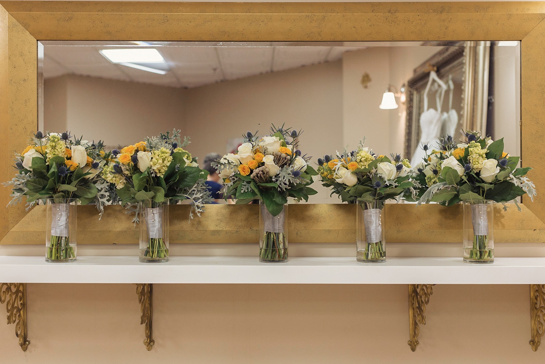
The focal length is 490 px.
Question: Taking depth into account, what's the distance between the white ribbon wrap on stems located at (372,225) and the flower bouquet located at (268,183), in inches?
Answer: About 13.4 in

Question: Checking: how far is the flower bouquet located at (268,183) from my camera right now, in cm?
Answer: About 141.1 cm

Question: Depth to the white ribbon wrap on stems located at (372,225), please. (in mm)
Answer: About 1468 mm

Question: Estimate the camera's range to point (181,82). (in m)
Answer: About 1.618 m

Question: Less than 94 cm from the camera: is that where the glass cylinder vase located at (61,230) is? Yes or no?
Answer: No

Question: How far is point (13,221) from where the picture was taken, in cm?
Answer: About 157.6 cm

